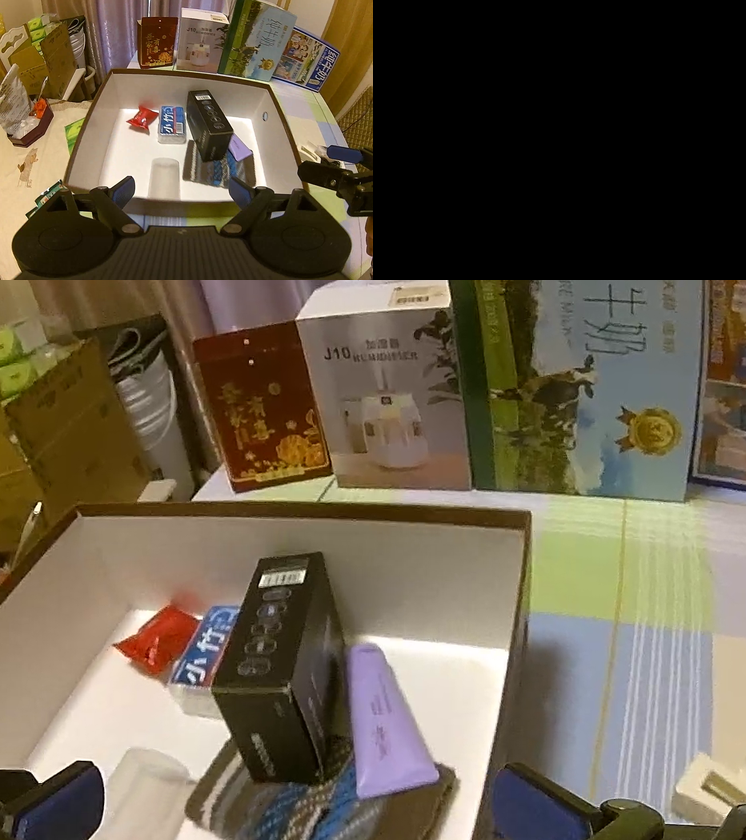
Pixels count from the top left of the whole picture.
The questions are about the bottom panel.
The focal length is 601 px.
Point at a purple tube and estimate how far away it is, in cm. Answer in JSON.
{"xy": [383, 718], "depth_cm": 34.8}
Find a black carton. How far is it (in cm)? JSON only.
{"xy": [287, 662], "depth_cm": 31.0}
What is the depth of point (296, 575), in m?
0.374
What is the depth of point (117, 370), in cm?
132.1
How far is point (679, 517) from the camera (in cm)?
44.7
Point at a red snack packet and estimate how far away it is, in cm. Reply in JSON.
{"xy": [155, 640], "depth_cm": 45.2}
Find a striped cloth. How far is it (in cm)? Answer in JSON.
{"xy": [325, 822], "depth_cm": 31.5}
